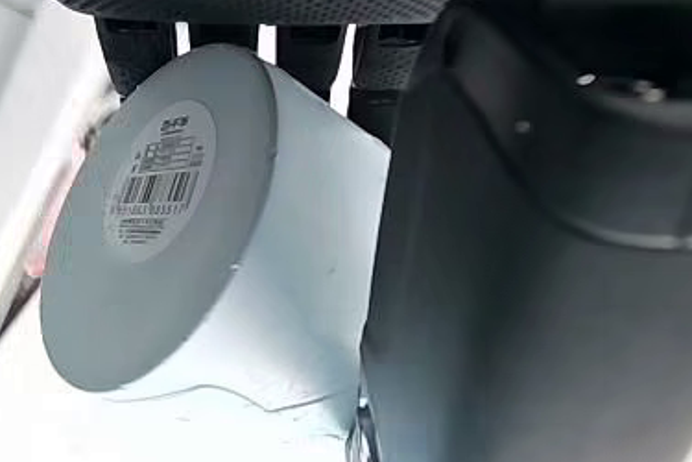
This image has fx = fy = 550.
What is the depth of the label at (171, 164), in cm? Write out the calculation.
Physical size ≈ 3.0 cm
Edges: (124, 253), (202, 106)
Size in the image = sqrt((202 - 124)^2 + (253 - 106)^2) = 166 px
Distance = focal length * physical size / size in the image = 550 * 3.0 / 166 = 9.9 cm
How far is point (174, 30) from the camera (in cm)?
12.4
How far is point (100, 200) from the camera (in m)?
0.11
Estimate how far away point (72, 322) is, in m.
0.10
